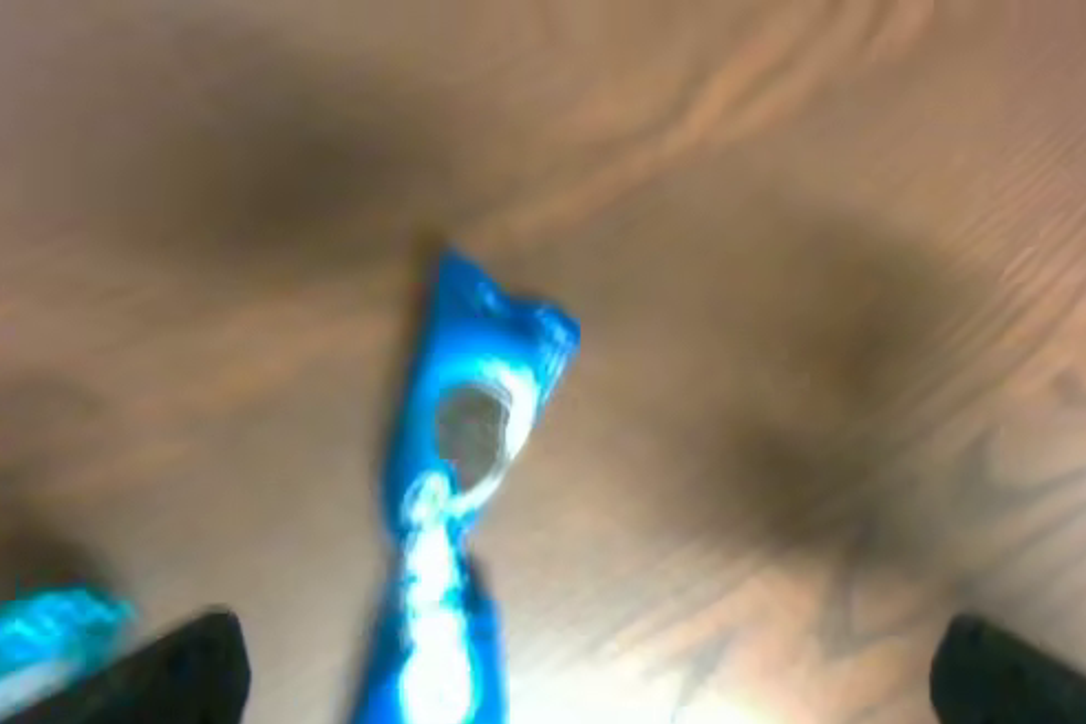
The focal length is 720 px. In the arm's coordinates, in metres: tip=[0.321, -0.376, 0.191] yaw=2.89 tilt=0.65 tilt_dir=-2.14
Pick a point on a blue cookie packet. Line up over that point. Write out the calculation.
Blue cookie packet: pixel (453, 552)
Going straight down, the gripper lands at: (466, 560)
Error right in the image ≈ -0.008 m
Error up in the image ≈ 0.005 m
Image right, in the arm's axes = (cos(yaw), sin(yaw)) = (cos(2.89), sin(2.89)) = (-0.969, 0.249)
Image up, in the arm's axes = (-sin(yaw), cos(yaw)) = (-0.249, -0.969)
Move = error right × image right + error up × image up = -0.008 × (-0.969, 0.249) + 0.005 × (-0.249, -0.969) = (0.007, -0.007) m
Goal = tip + move = (0.321, -0.376) + (0.007, -0.007) = (0.328, -0.383) m
Distance to move = √(0.007² + (-0.007)²) = 0.010 m
Lined up before moving (within 0.02 m)? 0.010 < 0.02, so yes
